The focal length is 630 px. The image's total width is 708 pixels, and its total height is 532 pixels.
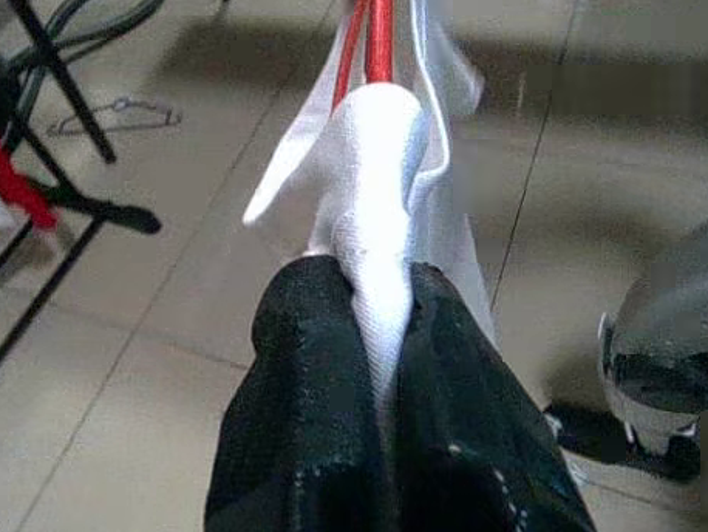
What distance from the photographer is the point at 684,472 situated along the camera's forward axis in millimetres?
841

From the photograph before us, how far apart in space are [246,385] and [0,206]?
97.5cm

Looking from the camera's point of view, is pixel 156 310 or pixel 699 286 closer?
pixel 699 286

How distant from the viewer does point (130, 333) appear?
3.407 ft

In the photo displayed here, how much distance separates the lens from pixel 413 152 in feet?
0.289

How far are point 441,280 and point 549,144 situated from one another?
3.797 ft

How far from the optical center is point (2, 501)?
35.34 inches

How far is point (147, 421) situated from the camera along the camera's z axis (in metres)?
0.957

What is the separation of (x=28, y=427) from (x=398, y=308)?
1055 mm

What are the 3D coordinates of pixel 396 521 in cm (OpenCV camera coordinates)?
(0.4, 2.6, 6.6)

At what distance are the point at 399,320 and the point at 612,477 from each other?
90.1 cm

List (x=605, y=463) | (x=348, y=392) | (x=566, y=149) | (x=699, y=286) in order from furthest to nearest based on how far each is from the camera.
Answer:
(x=566, y=149)
(x=605, y=463)
(x=699, y=286)
(x=348, y=392)

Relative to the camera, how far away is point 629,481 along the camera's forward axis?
2.820 feet

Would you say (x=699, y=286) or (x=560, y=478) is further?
(x=699, y=286)

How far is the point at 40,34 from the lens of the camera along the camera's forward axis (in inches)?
38.55

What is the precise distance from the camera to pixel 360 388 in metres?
0.065

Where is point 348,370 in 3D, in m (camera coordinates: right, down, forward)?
(-0.001, 0.011, 0.066)

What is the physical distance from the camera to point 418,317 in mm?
74

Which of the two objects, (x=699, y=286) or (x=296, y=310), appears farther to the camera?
(x=699, y=286)

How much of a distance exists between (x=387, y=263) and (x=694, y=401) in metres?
0.610

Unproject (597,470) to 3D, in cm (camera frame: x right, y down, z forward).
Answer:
(32.2, 27.2, 86.9)

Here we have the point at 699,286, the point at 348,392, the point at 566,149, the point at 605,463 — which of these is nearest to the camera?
the point at 348,392

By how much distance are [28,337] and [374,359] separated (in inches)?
44.78
